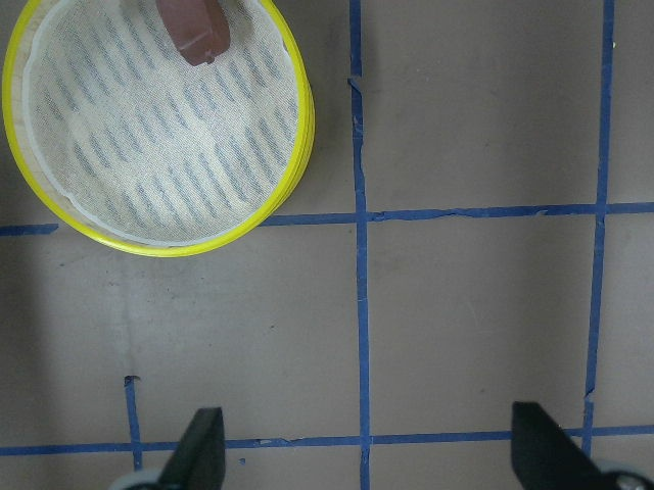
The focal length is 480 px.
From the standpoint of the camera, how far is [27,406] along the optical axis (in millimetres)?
505

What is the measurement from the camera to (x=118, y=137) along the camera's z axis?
0.377 m

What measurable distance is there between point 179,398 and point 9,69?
0.339 metres

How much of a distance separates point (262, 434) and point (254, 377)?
0.065m

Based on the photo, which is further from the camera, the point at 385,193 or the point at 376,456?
the point at 376,456

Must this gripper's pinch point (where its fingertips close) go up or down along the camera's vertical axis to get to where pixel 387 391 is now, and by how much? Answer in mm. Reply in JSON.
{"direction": "down", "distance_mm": 96}

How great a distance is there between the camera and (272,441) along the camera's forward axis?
50.9cm

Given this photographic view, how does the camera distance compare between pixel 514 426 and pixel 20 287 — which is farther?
pixel 20 287

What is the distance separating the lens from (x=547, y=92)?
0.450m

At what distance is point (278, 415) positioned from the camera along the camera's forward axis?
50.4 centimetres

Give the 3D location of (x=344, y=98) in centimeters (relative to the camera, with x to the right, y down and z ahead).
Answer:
(1.5, -14.0, 45.2)

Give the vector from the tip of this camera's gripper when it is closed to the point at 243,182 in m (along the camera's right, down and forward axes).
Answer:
(-0.080, -0.108, 0.222)

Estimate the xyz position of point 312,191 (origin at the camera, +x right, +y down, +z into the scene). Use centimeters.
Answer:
(-1.7, -5.3, 46.7)

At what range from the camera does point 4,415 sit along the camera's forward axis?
19.94 inches

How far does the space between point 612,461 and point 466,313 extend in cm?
23.5

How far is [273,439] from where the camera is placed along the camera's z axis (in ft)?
1.668

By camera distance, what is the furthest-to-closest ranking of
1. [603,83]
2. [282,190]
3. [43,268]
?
1. [43,268]
2. [603,83]
3. [282,190]

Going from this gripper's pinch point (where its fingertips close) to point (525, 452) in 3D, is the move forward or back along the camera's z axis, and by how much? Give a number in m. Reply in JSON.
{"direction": "back", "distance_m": 0.025}

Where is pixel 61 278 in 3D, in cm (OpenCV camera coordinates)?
(-27.2, 3.4, 48.2)

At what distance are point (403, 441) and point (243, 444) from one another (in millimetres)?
171

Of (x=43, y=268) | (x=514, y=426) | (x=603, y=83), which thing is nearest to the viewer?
(x=514, y=426)

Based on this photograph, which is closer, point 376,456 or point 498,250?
point 498,250

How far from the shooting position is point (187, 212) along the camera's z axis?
15.26 inches

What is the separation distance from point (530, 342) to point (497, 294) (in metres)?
0.063

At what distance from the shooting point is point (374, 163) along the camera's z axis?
462mm

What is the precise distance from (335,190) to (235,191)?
117 millimetres

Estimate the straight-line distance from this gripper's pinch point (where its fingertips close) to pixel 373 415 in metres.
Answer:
0.367
